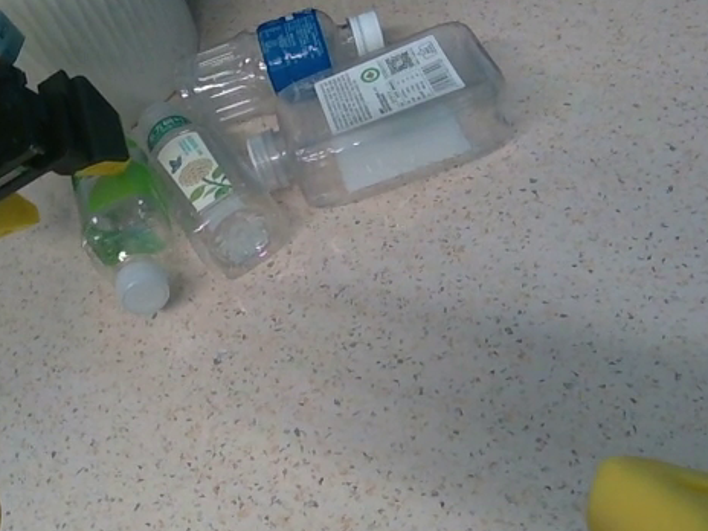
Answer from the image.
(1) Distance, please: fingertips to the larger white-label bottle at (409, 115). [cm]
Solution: 30.1 centimetres.
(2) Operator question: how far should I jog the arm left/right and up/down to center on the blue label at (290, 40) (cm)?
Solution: 0.3 centimetres right and 2.8 centimetres up should do it.
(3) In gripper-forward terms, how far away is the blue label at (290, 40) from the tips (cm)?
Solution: Something like 39.3 centimetres.
